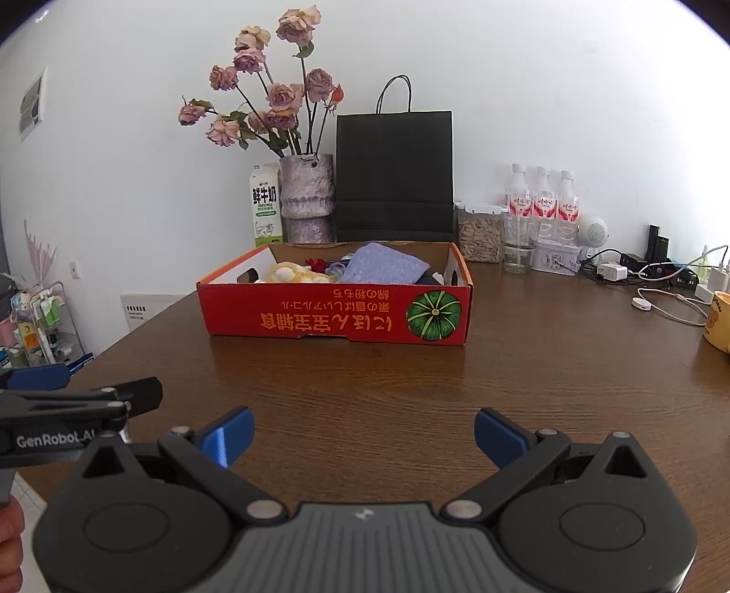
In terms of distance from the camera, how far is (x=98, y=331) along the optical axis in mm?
1299

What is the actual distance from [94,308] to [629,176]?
6.872 feet

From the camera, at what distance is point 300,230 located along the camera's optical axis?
0.77m

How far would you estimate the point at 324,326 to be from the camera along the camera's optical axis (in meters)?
0.39

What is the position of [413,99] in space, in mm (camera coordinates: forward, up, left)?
(674, 553, -115)

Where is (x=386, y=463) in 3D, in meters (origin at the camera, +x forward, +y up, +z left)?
(0.230, -0.096, -0.015)

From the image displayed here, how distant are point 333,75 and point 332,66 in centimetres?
2.6

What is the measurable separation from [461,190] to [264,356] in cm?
62.9

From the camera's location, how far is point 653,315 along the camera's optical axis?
1.438 ft

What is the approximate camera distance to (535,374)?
319 mm

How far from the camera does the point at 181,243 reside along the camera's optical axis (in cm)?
98.5

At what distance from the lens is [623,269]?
59.3 cm

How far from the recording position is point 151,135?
2.729 feet

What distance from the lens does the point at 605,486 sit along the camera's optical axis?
53 millimetres

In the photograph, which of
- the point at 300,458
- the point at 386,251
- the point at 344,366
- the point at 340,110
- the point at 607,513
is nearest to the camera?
the point at 607,513

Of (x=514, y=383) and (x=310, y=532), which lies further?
(x=514, y=383)

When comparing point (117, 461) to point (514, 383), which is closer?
point (117, 461)

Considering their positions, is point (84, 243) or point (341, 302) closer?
point (341, 302)

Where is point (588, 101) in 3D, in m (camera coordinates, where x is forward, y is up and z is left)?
(0.559, 0.567, -0.553)

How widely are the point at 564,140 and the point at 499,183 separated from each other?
215mm

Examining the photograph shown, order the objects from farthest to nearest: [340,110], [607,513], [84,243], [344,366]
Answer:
[84,243]
[340,110]
[344,366]
[607,513]

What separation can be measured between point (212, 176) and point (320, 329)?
0.77m

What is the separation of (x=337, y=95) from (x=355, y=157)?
0.16 metres
